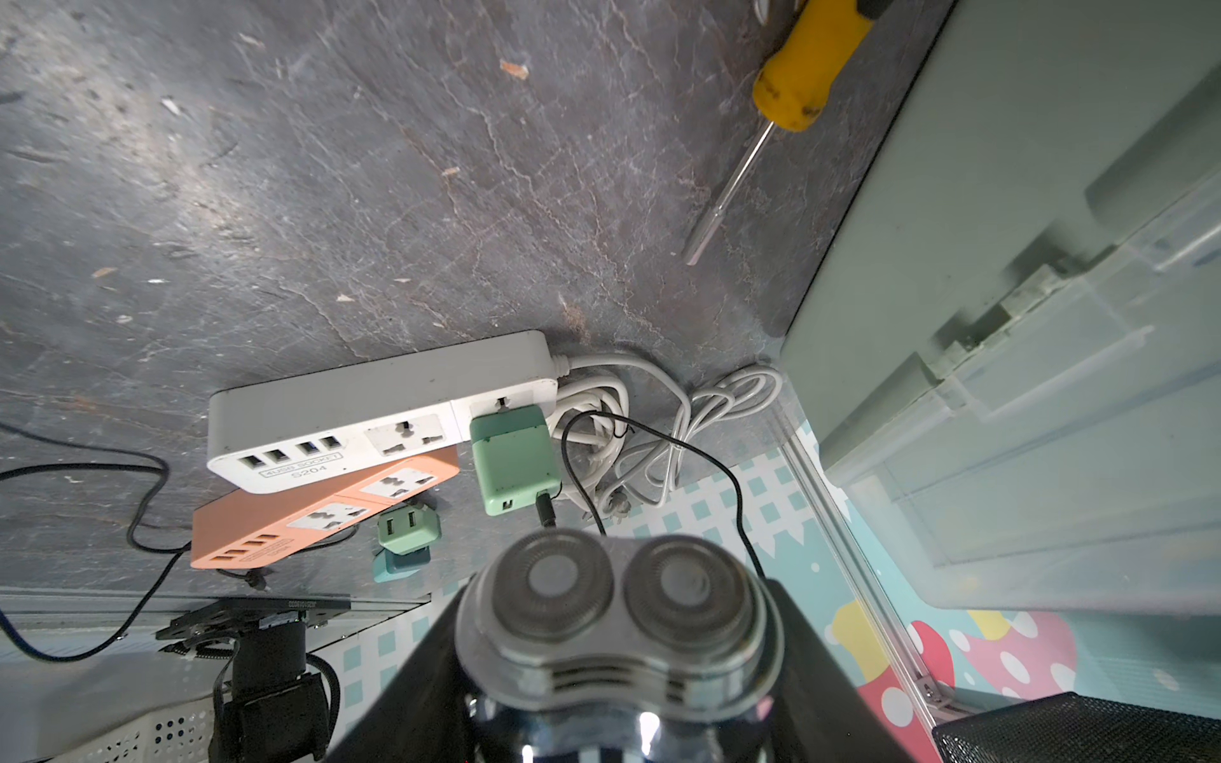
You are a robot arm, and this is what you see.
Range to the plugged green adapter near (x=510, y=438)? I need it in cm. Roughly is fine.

Around 23 centimeters.

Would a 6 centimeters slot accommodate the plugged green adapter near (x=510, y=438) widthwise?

Yes

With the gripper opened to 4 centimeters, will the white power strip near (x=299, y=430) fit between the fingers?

No

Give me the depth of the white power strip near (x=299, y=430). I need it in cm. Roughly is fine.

Depth: 19 centimeters.

